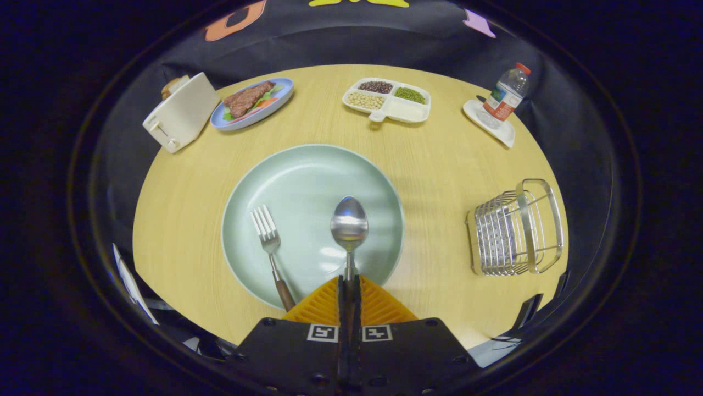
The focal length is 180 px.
The distance from the camera to the fork at (267, 231) is 18 centimetres.
The camera is separated from the table at (440, 164) by 23 centimetres.
Measured point to point, the spoon at (350, 223) and the table at (440, 164) are 16 centimetres apart.
The picture puts the plate at (307, 182) at a depth of 20 centimetres.
In camera coordinates, the spoon at (350, 223) has a depth of 18 centimetres.
The distance separating the plate at (307, 182) and the fork at (267, 231) is roughly 8 centimetres.
